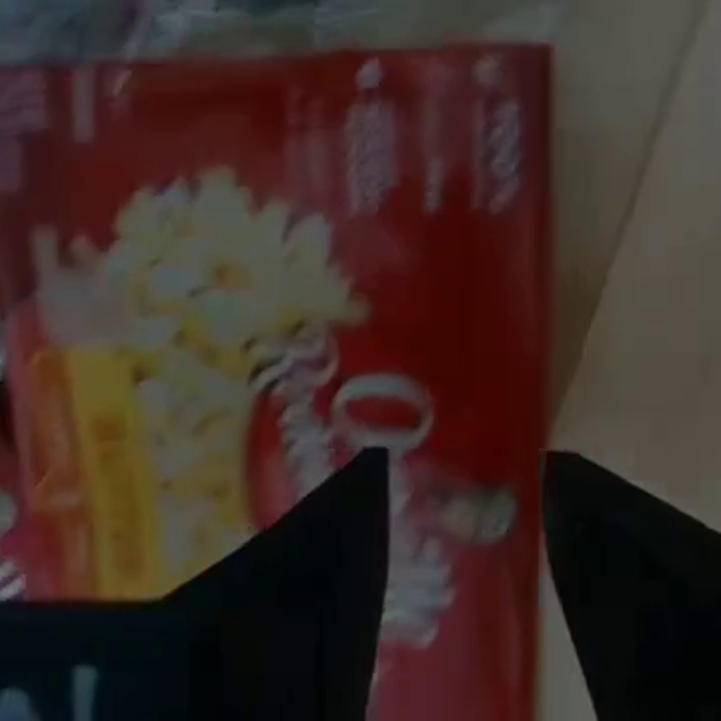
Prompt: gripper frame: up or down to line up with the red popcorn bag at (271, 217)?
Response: Up

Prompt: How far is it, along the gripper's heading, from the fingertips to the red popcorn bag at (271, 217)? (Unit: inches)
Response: Approximately 0.8in

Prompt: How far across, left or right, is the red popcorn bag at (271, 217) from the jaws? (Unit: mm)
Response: 35mm left

